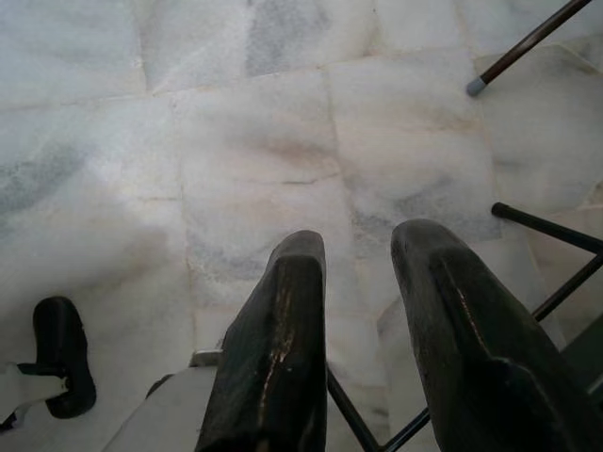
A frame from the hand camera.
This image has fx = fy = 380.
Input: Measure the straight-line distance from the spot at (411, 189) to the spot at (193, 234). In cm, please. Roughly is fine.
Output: ~40 centimeters.
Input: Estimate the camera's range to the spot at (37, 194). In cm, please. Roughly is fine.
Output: ~65 centimeters.
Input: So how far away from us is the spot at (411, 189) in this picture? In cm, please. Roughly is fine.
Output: ~70 centimeters.
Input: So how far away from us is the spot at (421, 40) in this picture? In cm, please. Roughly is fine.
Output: ~72 centimeters.
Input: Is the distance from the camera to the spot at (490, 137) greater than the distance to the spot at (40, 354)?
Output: Yes.
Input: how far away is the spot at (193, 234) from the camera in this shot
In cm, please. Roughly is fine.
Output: ~66 centimeters.
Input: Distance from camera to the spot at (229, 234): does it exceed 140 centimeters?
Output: No.
